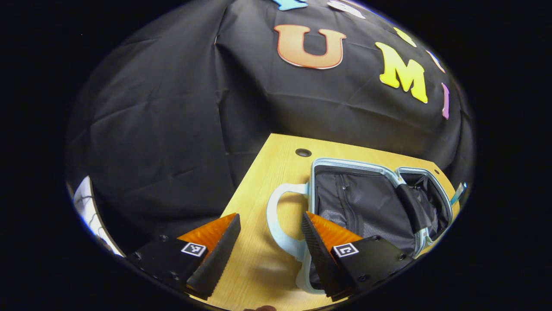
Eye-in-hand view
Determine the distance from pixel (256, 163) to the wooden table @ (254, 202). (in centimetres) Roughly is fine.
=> 14cm.
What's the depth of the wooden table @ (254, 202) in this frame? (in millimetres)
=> 229mm.
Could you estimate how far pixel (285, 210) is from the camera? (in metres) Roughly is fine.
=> 0.22m.
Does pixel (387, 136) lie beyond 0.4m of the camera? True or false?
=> True.
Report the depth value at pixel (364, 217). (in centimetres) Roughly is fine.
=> 17cm.
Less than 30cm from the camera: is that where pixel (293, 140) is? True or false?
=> False.
